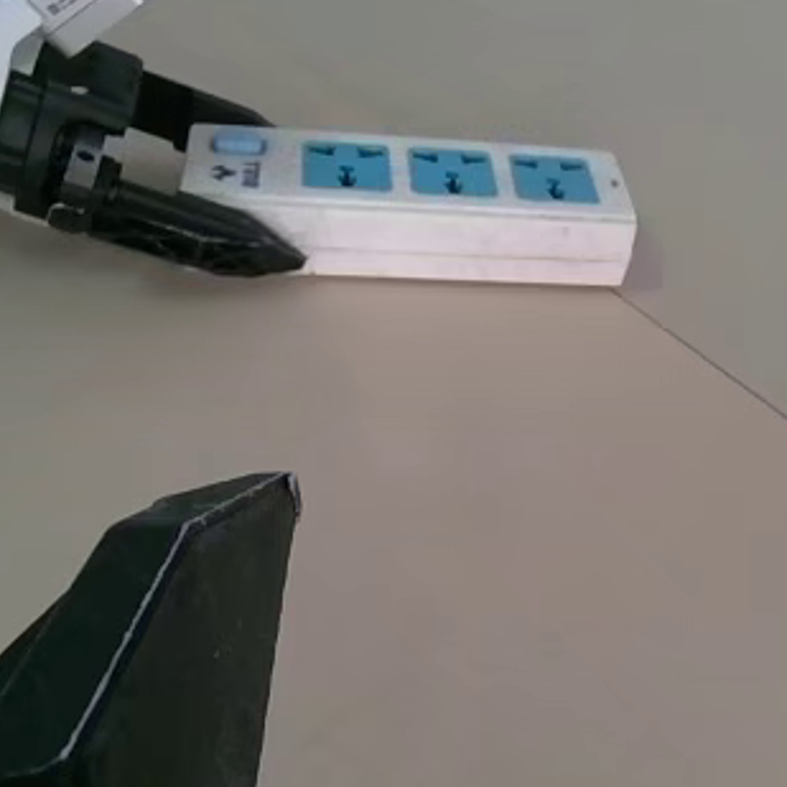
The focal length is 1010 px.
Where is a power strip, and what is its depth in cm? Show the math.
Position in the image: (373, 205)
Edges: (194, 195), (634, 221)
Size in the image = √((634 - 194)² + (221 - 195)²) = 441 px
Physical size ≈ 16.3 cm
Depth = focal length × physical size / size in the image = 1010 × 16.3 / 441 = 37.3 cm
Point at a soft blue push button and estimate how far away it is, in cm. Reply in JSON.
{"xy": [230, 141], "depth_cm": 38.3}
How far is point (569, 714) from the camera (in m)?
0.267
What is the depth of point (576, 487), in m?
0.329
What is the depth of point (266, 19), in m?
0.517
